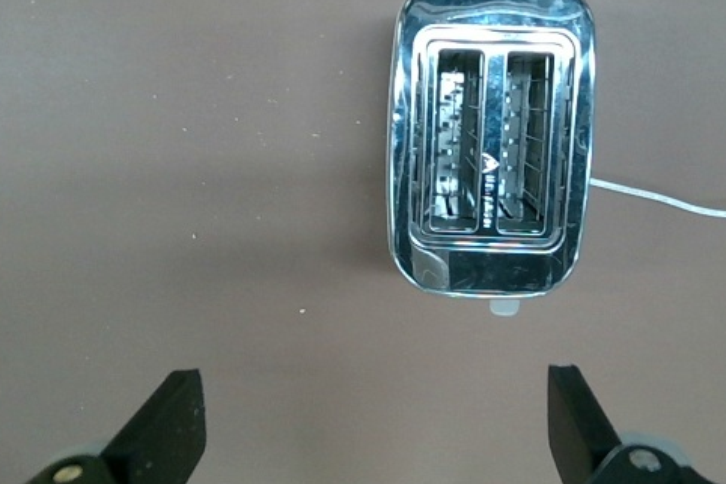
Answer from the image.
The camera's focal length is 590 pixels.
Seen from the wrist camera, the toaster @ (491, 154) is offset from the fingertips by 0.071 m to the right.
For the fingertips to be even with the toaster @ (491, 154), the arm must advance 0.282 m.
